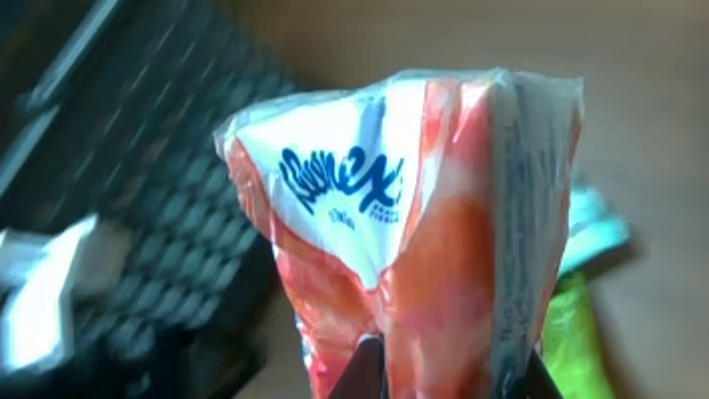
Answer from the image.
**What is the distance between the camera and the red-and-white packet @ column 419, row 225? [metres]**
~0.077 m.

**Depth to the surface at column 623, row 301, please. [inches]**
~17.2 in.

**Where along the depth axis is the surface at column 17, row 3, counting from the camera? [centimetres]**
~66.9 cm.

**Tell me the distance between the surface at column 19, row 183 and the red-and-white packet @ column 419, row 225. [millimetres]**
~453 mm.

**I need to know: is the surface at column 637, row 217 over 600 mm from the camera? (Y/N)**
N.

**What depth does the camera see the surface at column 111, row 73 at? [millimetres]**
~484 mm.

